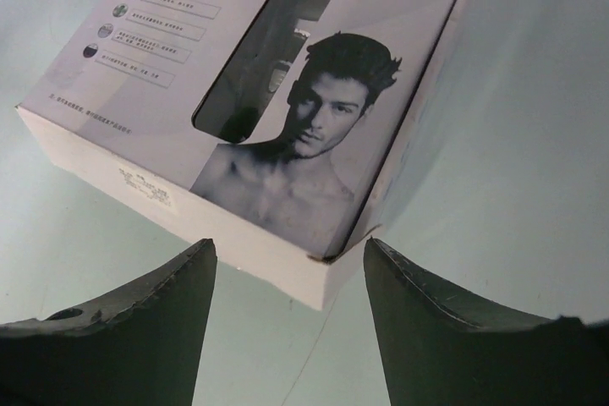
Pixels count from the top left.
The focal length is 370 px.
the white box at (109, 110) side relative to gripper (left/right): left
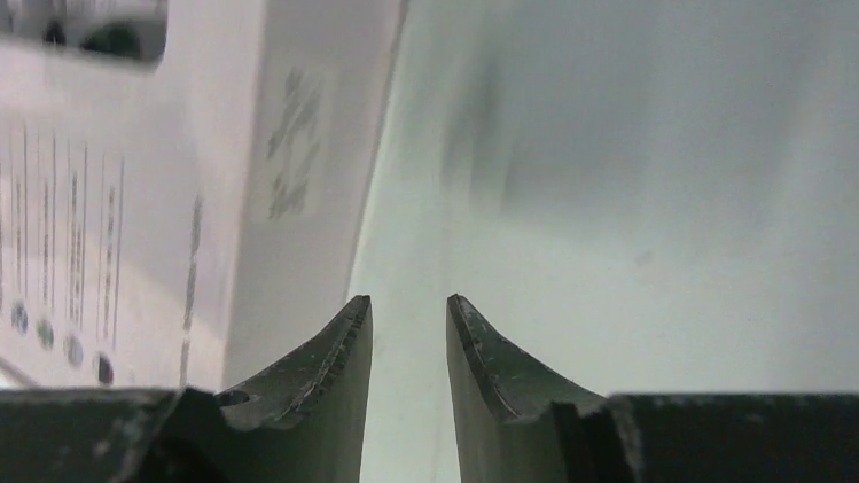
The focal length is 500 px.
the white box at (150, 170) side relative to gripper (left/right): left
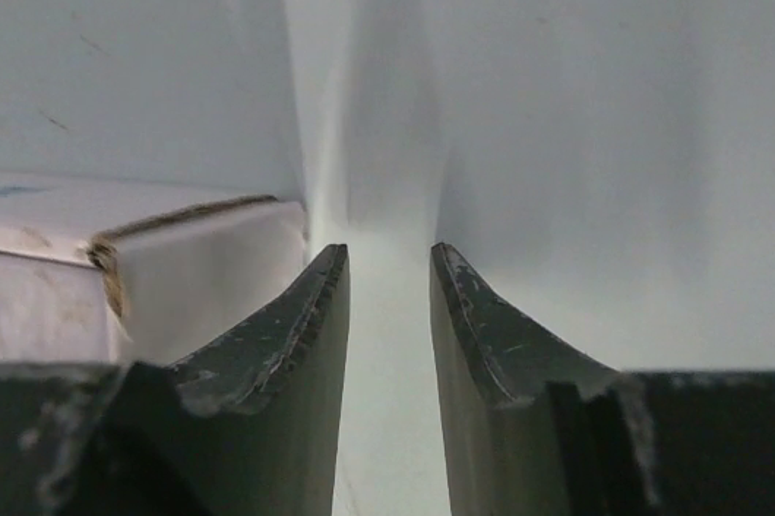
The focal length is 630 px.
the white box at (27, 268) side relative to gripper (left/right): left
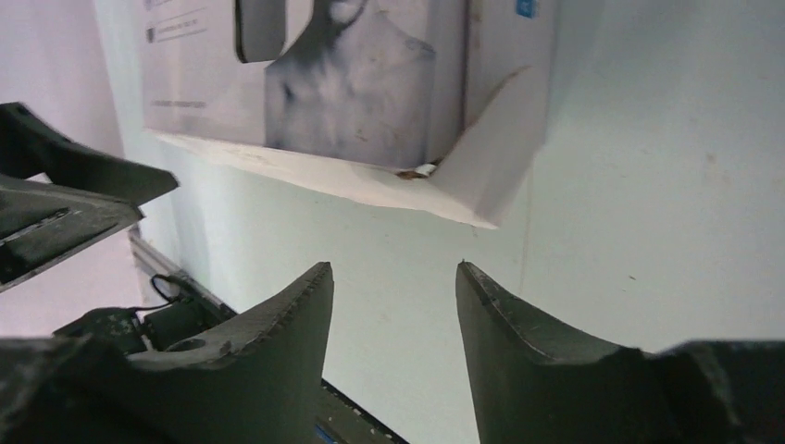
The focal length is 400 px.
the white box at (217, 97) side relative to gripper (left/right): left
